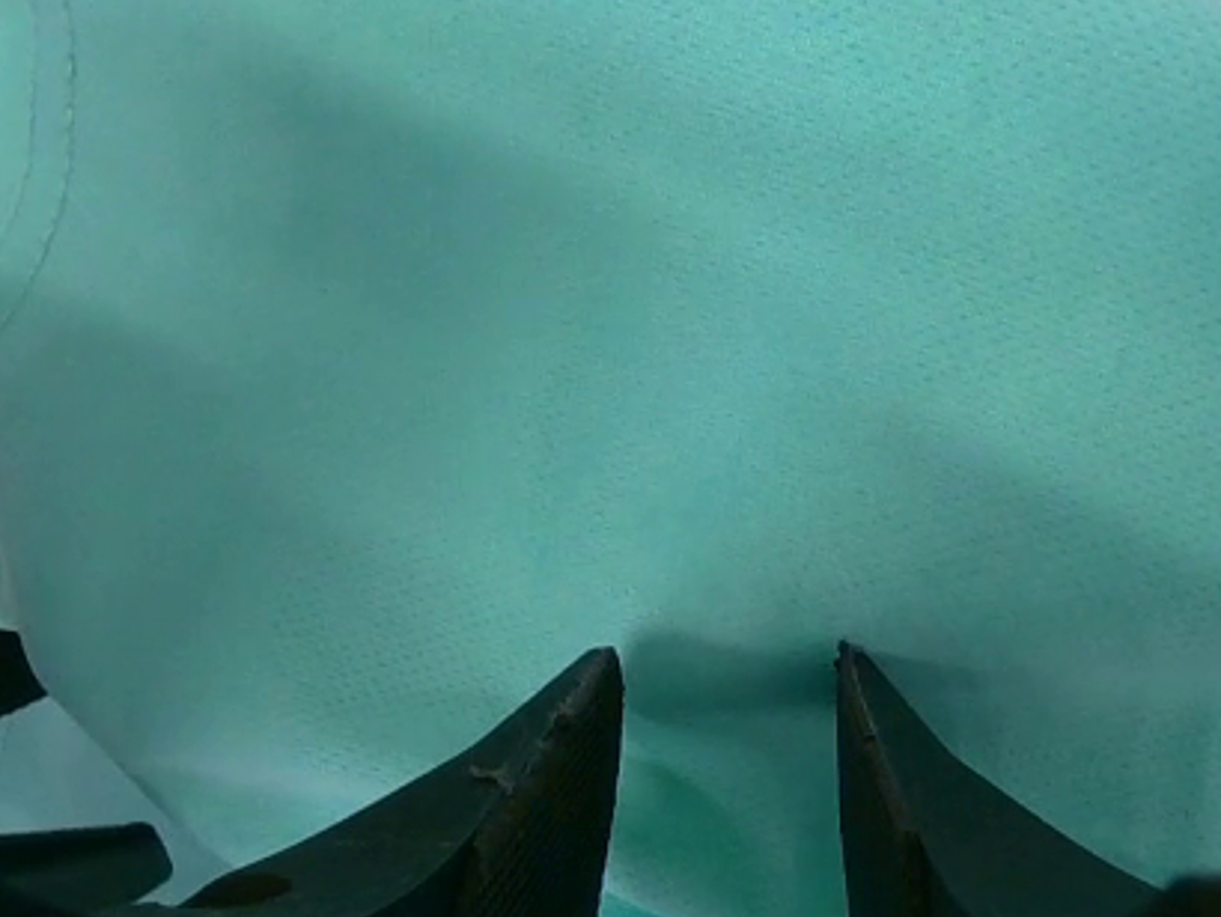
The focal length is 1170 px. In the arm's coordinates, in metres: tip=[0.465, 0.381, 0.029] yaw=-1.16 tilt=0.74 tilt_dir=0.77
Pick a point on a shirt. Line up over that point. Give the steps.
Shirt: pixel (775, 269)
Going straight down, the gripper lands at: (733, 670)
Offset right in the picture ≈ 0.006 m
Offset up in the picture ≈ 0.051 m
Picture right, in the arm's axes = (cos(yaw), sin(yaw)) = (cos(-1.16), sin(-1.16)) = (0.399, -0.917)
Picture up, in the arm's axes = (-sin(yaw), cos(yaw)) = (0.917, 0.399)
Move = offset right · picture right + offset up · picture up = 0.006 · (0.399, -0.917) + 0.051 · (0.917, 0.399) = (0.049, 0.015) m
New position = tip + move = (0.465, 0.381) + (0.049, 0.015) = (0.514, 0.396) m
Length of the move = √(0.049² + 0.015²) = 0.051 m
Lined up to begin with (within 0.02 m)? 0.051 ≥ 0.02, so no
